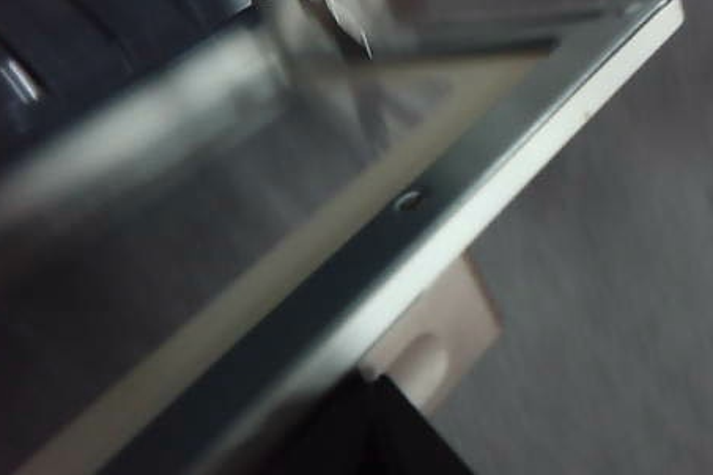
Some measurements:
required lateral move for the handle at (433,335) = right
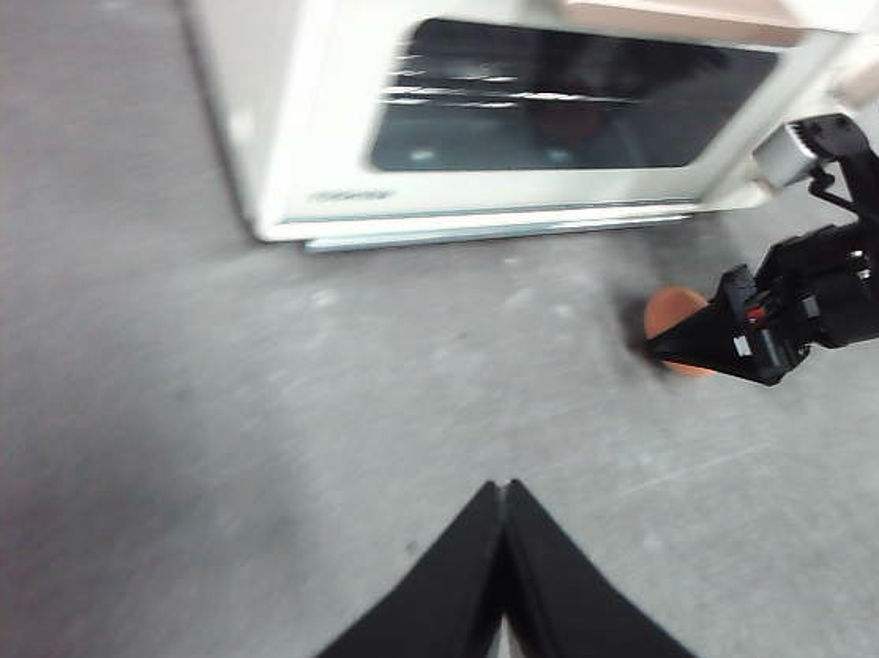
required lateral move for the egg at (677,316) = right
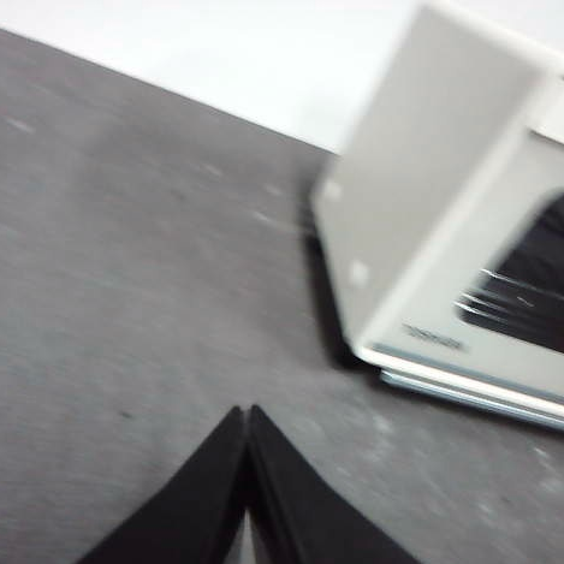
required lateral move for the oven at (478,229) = right
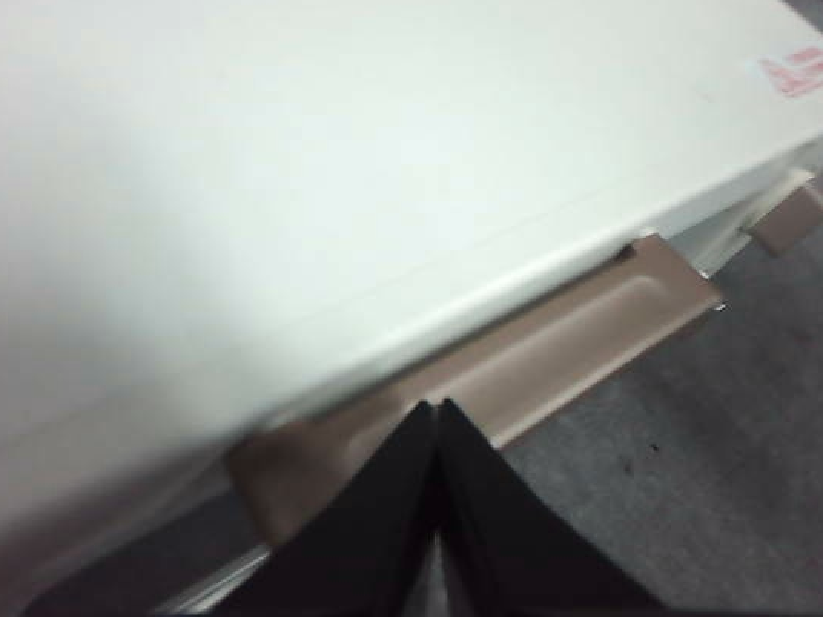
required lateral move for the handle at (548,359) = right
